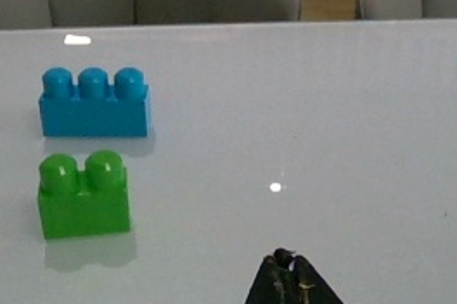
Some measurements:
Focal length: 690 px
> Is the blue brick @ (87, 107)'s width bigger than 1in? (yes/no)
Yes
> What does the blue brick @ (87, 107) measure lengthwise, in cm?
It measures roughly 10cm.
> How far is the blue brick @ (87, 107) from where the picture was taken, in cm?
It's roughly 61cm from the lens.
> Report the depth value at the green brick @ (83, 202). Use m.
The camera is 0.49m from the green brick @ (83, 202).
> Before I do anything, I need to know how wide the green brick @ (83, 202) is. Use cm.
My estimate is 6cm.
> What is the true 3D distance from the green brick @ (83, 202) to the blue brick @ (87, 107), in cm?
It's about 14cm.
